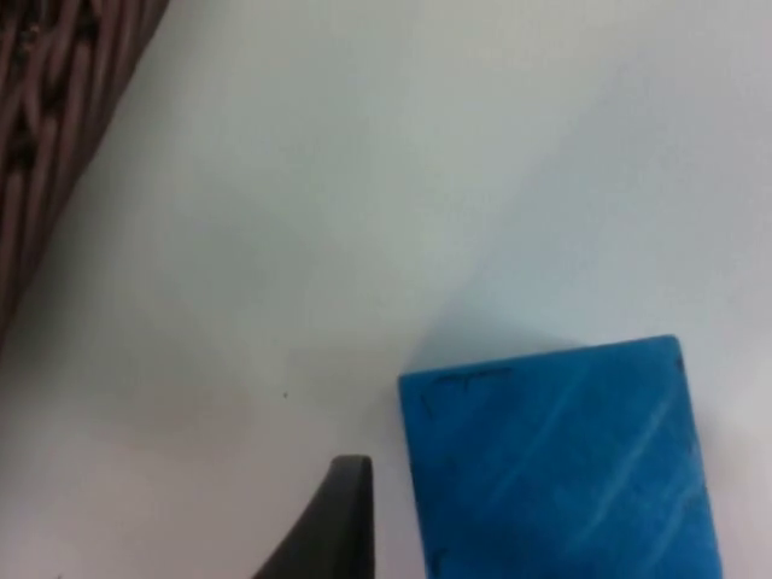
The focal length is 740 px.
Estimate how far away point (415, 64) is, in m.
0.179
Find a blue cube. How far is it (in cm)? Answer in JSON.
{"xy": [562, 463], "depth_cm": 12.3}
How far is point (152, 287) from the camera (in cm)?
17.4
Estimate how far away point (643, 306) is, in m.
0.172
